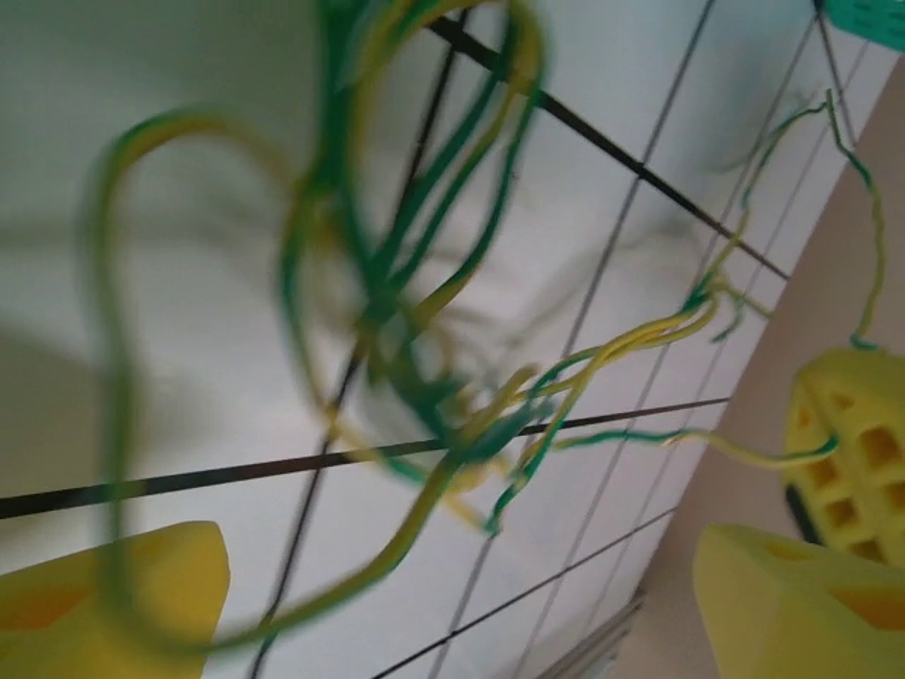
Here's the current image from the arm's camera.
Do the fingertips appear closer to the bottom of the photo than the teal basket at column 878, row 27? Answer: yes
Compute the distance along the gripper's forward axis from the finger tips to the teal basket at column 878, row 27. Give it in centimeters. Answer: about 19.2 centimeters
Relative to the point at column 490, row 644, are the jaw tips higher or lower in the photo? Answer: higher
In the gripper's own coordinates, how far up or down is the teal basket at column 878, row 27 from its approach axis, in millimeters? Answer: 87 millimeters up
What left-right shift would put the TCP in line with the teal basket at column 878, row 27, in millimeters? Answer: 172 millimeters to the right
